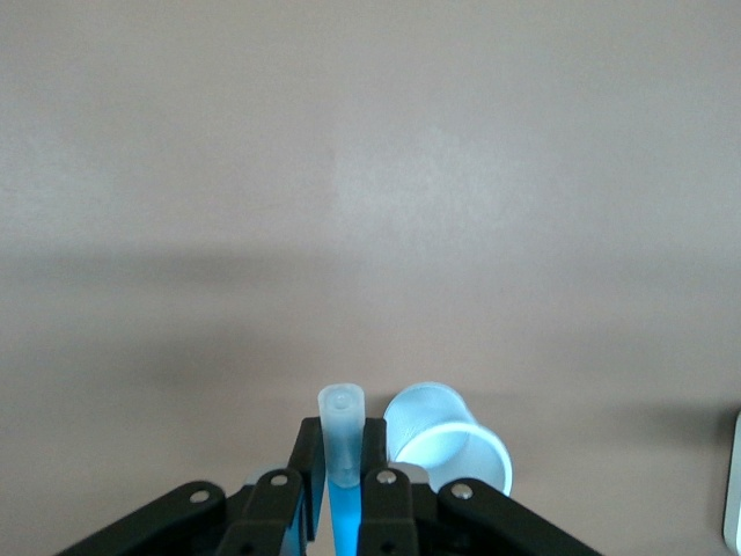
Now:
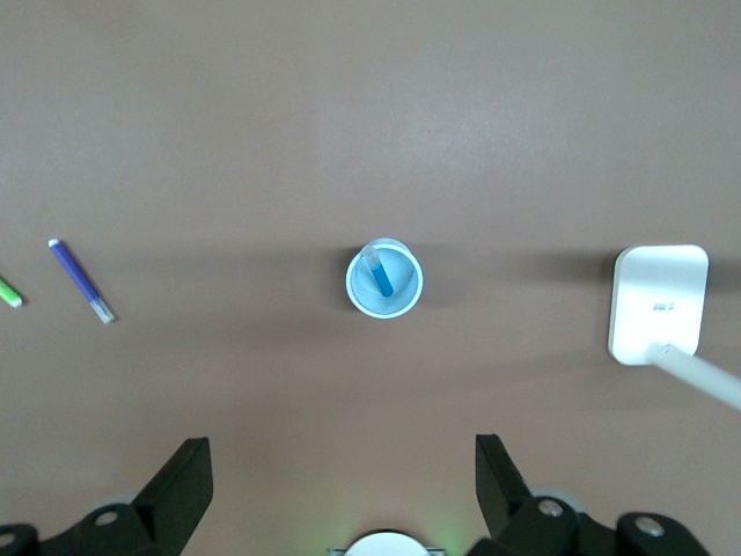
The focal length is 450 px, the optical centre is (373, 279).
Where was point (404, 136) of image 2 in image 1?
[466, 238]
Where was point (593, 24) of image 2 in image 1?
[723, 106]
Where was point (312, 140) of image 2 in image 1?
[328, 237]
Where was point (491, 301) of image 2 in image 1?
[571, 472]
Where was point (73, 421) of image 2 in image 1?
out of view
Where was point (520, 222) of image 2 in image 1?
[616, 364]
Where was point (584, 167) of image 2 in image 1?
[702, 292]
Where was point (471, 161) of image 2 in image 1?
[557, 278]
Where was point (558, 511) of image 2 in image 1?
on the gripper
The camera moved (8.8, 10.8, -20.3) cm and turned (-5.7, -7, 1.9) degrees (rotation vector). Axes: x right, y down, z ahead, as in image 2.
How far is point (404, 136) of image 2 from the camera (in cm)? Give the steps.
Match in image 1: (466, 238)
Lens distortion: small
Without the rotation = (466, 238) rotated by (5.7, 7, -1.9) degrees = (525, 186)
Disparity in x = 525 - 404 = 121 px
Pixels from centre = 525 - 373 = 152 px
Depth = (focal length * move right - pixels from centre * move ahead) / disparity = (450 * 8.8 - 152 * (-20.3)) / 121 = (3960 - (-3085.6)) / 121 = 7045.6 / 121 = 58.2 cm
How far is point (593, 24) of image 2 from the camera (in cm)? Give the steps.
Match in image 1: (723, 106)
Lens distortion: small
Without the rotation = (723, 106) rotated by (5.7, 7, -1.9) degrees = (835, 13)
Disparity in x = 835 - 593 = 242 px
Pixels from centre = 835 - 373 = 462 px
Depth = (focal length * move right - pixels from centre * move ahead) / disparity = (450 * 8.8 - 462 * (-20.3)) / 242 = (3960 - (-9378.6)) / 242 = 13338.6 / 242 = 55.1 cm
